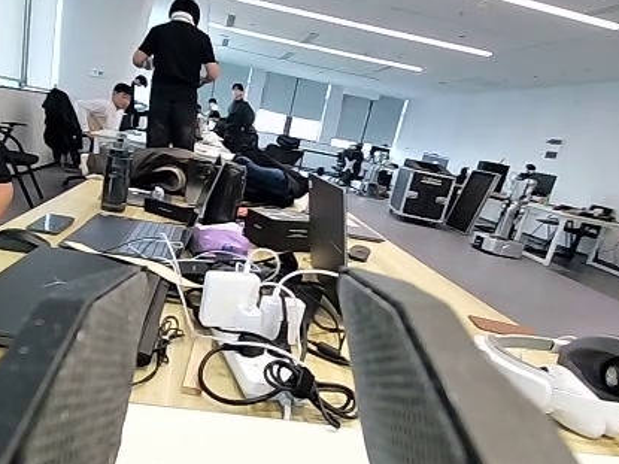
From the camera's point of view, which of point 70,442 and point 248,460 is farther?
point 248,460

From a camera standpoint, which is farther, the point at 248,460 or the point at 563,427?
the point at 563,427

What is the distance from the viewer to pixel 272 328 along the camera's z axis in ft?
1.943

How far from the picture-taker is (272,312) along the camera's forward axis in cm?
59.7

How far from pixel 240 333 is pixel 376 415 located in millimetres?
533

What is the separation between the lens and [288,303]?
608 millimetres

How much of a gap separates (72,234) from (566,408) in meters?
0.948

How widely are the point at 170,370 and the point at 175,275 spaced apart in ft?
0.990

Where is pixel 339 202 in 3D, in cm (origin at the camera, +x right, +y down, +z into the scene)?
(5.2, -5.4, 84.6)

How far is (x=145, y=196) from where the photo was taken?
1.499m

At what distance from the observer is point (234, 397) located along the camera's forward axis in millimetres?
511

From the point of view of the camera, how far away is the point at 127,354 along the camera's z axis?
0.272 feet

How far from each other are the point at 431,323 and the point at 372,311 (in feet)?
0.039

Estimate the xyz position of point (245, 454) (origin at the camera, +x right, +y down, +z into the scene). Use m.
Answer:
(-0.061, 0.213, 0.414)

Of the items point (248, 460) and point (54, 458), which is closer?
point (54, 458)

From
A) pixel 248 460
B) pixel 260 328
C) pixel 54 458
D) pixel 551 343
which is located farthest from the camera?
pixel 551 343

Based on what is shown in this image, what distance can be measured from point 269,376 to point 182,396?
10.2 cm

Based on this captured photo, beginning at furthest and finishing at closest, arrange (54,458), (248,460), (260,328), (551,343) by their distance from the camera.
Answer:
(551,343)
(260,328)
(248,460)
(54,458)

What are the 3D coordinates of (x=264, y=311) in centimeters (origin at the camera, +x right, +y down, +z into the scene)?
(-6.0, 10.6, 59.9)

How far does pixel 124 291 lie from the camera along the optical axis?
3.19 inches

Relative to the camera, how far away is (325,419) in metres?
0.507

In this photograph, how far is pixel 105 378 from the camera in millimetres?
70
